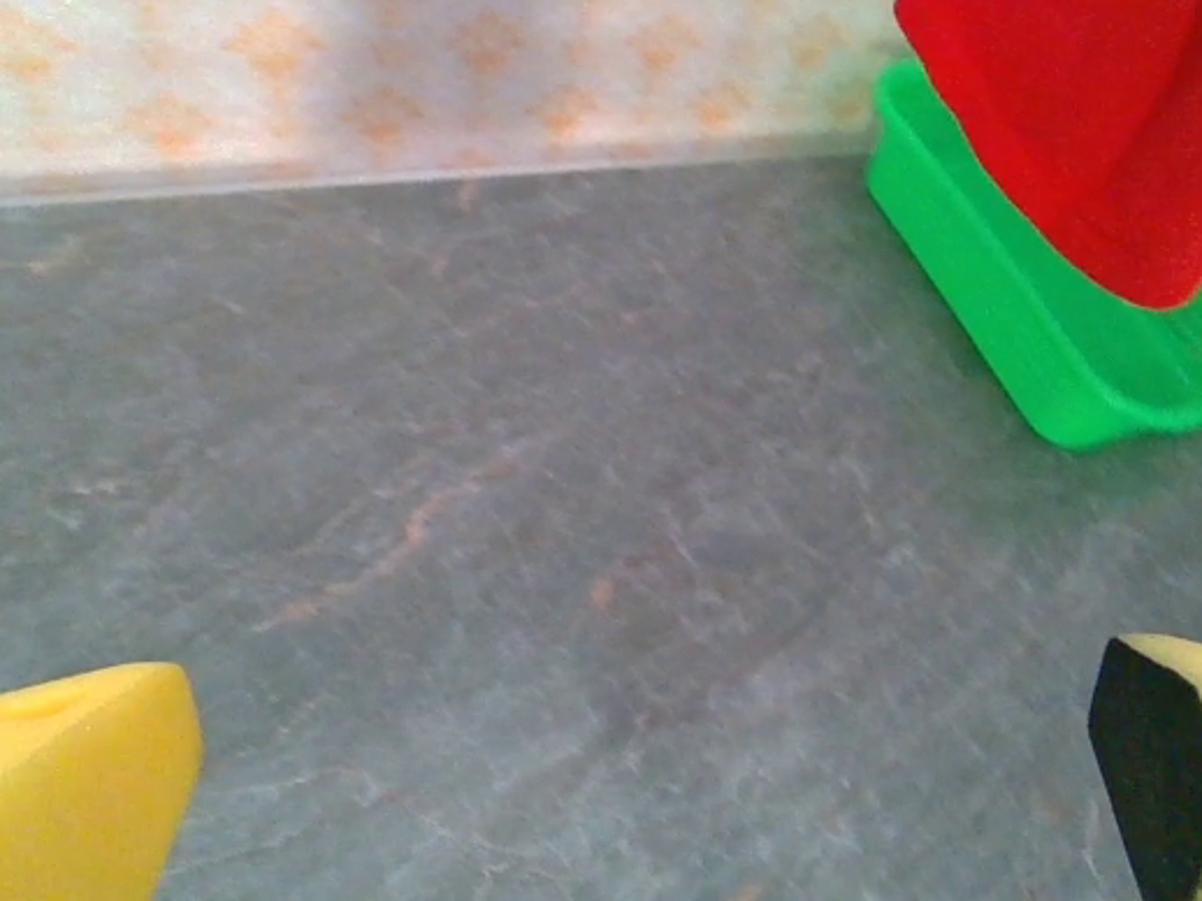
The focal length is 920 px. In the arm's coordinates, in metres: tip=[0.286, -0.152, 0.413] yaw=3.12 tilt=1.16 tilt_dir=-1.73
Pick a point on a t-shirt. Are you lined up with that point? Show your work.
T-shirt: at (1140, 42)
Spot straight below the gripper: below the picture
Gap right in the picture ≈ 0.222 m
Gap up in the picture ≈ 0.288 m
Picture right, in the arm's axes = (cos(yaw), sin(yaw)) = (cos(3.12), sin(3.12)) = (-1.000, 0.022)
Picture up, in the arm's axes = (-sin(yaw), cos(yaw)) = (-0.022, -1.000)
Move = gap right * picture right + gap up * picture up = 0.222 * (-1.000, 0.022) + 0.288 * (-0.022, -1.000) = (-0.228, -0.283) m
Goal = tip + move = (0.286, -0.152) + (-0.228, -0.283) = (0.058, -0.435) m
Distance to move = sqrt((-0.228)^2 + (-0.283)^2) = 0.363 m
Lined up (within 0.02 m)? 0.363 >= 0.02, so no
